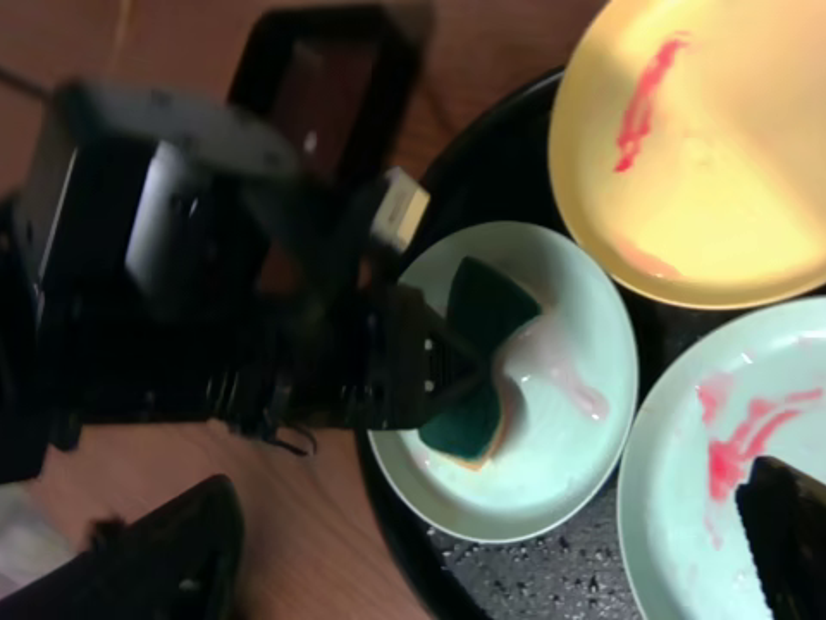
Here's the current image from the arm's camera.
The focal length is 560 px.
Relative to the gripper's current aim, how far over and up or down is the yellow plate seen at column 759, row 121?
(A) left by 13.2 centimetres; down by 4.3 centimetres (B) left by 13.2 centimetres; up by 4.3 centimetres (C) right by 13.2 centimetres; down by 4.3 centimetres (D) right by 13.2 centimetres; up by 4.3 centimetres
D
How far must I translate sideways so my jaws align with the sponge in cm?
Right by 0.7 centimetres
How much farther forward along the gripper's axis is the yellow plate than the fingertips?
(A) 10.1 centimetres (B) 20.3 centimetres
B
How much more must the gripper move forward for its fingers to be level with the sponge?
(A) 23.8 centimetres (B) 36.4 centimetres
A
